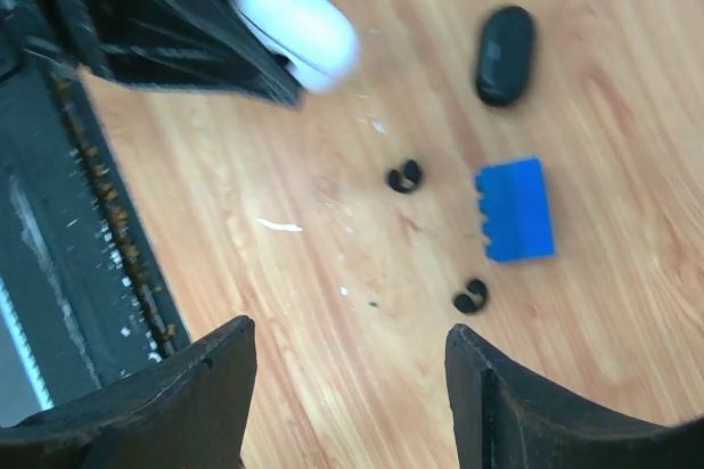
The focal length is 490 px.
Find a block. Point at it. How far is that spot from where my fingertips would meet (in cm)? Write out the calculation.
Where the fingertips would meet: at (349, 329), depth ≈ 14.9 cm
Block: at (513, 199), depth ≈ 31.9 cm
Forward = object depth - fingertip depth = 31.9 - 14.9 = 17.0 cm
Right of the fingertips ≈ 10.0 cm
Down from the fingertips ≈ -6.4 cm
Distance = √(forward² + right² + down²) = √(17.0² + 10.0² + (-6.4)²) = 20.7 cm
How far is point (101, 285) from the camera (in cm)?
41.8
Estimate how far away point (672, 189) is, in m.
0.329
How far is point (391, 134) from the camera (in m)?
0.363
